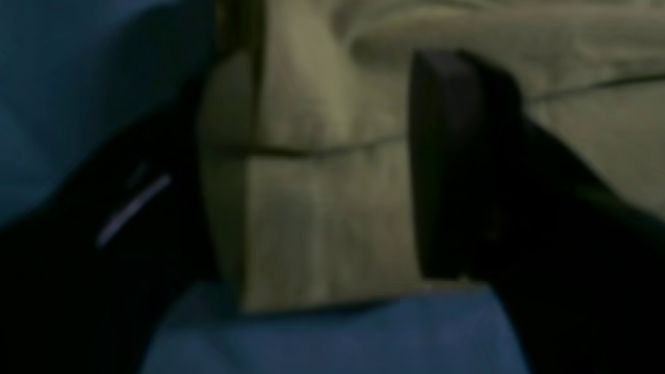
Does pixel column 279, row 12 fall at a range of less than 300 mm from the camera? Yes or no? yes
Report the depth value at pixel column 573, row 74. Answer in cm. 17.6 cm
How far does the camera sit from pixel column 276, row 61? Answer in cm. 14.0 cm
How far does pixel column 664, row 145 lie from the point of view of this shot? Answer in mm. 186 mm
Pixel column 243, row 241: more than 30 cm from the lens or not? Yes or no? no
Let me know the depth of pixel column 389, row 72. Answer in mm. 164 mm
